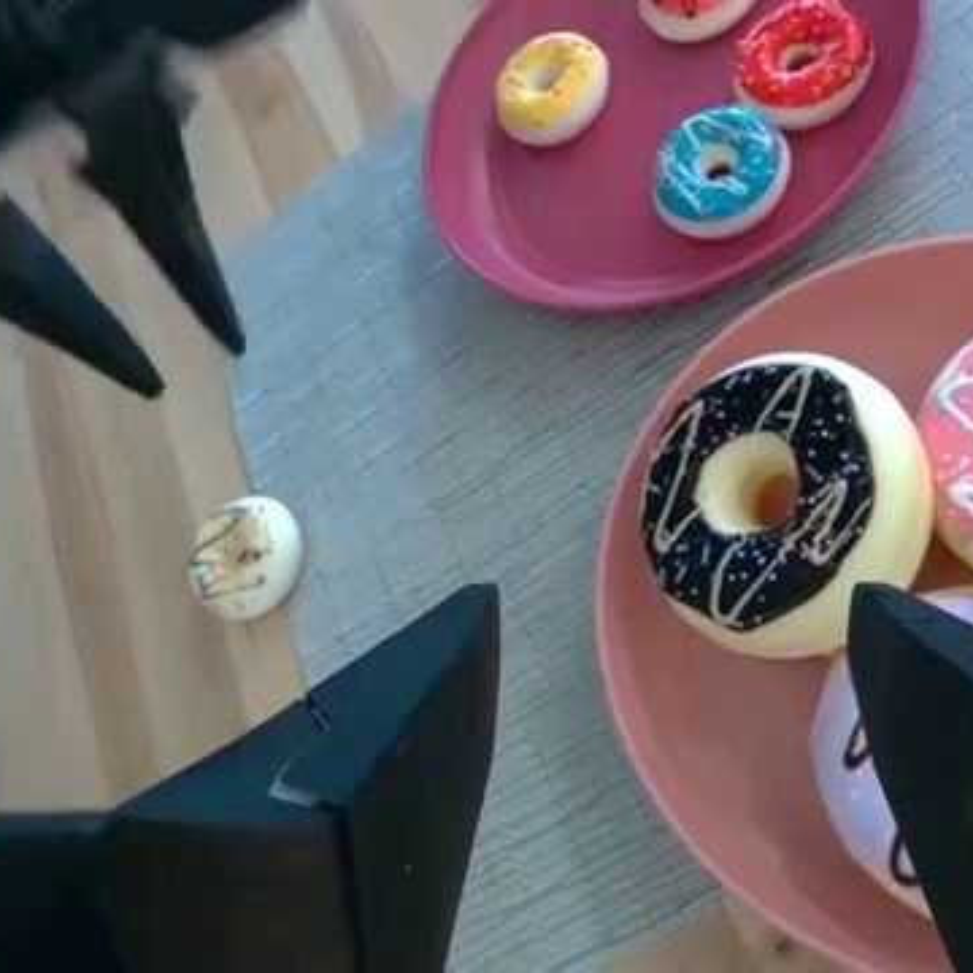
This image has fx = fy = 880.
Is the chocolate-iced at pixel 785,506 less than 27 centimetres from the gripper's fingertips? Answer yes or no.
yes

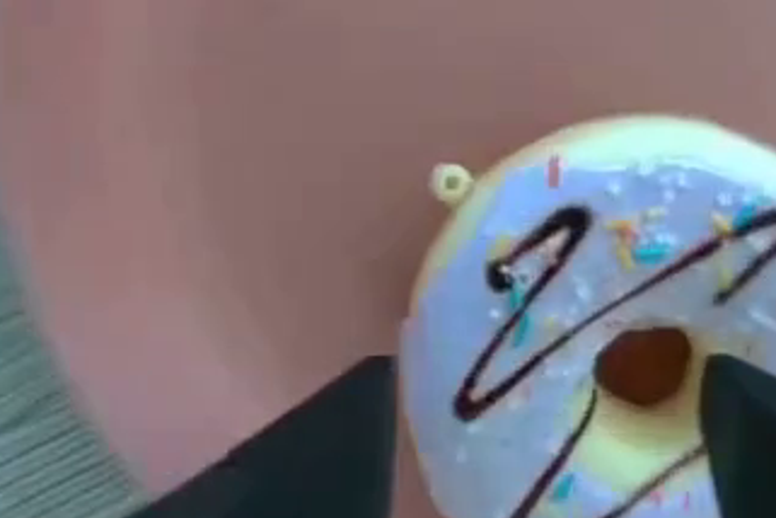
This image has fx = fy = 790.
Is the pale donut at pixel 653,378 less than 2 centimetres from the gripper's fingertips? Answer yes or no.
no

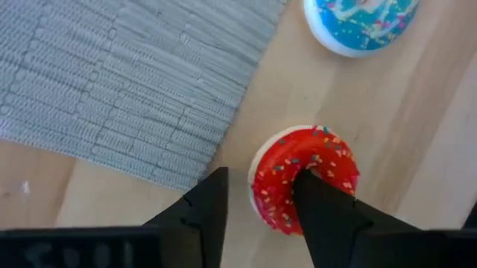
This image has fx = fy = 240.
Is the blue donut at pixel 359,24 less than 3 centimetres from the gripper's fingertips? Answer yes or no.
no

